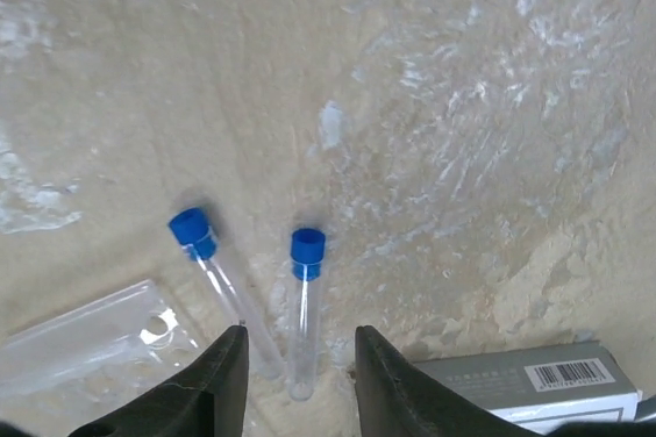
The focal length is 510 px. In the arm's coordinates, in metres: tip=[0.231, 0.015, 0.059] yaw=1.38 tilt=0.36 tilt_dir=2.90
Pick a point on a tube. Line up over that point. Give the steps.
Tube: pixel (190, 224)
Where the gripper would land: (300, 264)
Error right in the image ≈ -0.039 m
Error up in the image ≈ 0.016 m
Image right, in the arm's axes = (cos(yaw), sin(yaw)) = (cos(1.38), sin(1.38)) = (0.190, 0.982)
Image up, in the arm's axes = (-sin(yaw), cos(yaw)) = (-0.982, 0.190)
Move = error right × image right + error up × image up = -0.039 × (0.190, 0.982) + 0.016 × (-0.982, 0.190) = (-0.023, -0.035) m
New position = tip + move = (0.231, 0.015) + (-0.023, -0.035) = (0.208, -0.020) m
Distance to move = √((-0.023)² + (-0.035)²) = 0.042 m
Lined up to begin with (within 0.02 m)? 0.042 ≥ 0.02, so no
